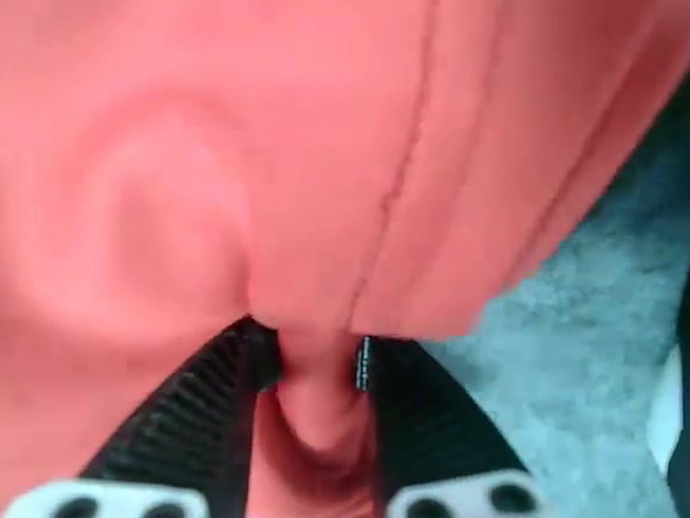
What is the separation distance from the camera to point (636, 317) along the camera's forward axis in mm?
120

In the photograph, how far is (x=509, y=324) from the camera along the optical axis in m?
0.125

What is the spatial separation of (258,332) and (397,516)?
0.185ft

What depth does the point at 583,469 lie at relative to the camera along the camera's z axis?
6.11 inches

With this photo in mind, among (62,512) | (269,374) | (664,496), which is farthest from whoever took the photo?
(664,496)

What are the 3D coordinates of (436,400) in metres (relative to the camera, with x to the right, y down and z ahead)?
(0.017, 0.026, 0.099)

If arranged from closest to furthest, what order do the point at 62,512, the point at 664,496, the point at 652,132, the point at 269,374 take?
the point at 62,512 < the point at 652,132 < the point at 269,374 < the point at 664,496

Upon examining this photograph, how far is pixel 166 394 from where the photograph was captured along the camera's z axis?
0.099 meters

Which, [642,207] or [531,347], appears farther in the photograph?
[531,347]

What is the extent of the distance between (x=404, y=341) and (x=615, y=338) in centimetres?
5.0

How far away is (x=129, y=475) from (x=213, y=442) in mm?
13

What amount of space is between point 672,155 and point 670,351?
0.169ft

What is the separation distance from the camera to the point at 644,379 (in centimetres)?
13.1

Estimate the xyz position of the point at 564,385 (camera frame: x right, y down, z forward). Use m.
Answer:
(0.055, 0.032, 0.135)

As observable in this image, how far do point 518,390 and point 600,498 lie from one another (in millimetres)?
58

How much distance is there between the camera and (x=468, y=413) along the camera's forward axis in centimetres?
9.6

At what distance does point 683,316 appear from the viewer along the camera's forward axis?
0.380 ft

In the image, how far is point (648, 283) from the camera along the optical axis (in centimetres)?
11.4

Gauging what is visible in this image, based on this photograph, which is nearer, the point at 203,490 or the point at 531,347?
the point at 203,490

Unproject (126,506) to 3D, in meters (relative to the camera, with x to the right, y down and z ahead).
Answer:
(-0.030, 0.034, 0.074)

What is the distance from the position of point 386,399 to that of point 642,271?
0.061 meters

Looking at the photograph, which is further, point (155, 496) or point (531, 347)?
point (531, 347)

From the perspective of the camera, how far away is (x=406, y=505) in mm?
76
